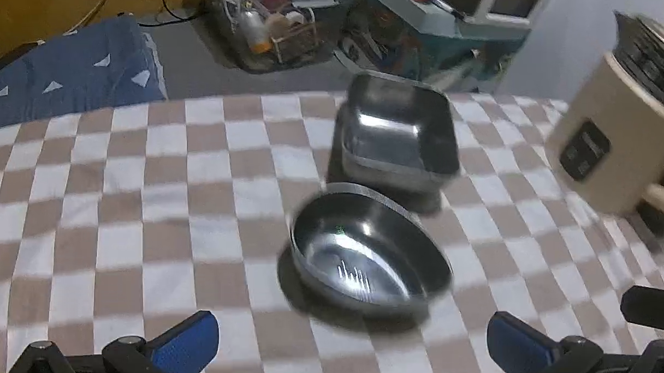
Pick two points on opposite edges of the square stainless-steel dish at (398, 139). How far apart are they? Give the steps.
Physical span: about 12.3 cm
Opposite edges: (337, 111), (460, 166)
Span in pixels = sqrt((460 - 337)^2 + (166 - 111)^2) = 135 px
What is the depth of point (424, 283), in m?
0.287
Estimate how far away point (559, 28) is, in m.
0.717
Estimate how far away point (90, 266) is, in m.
0.261
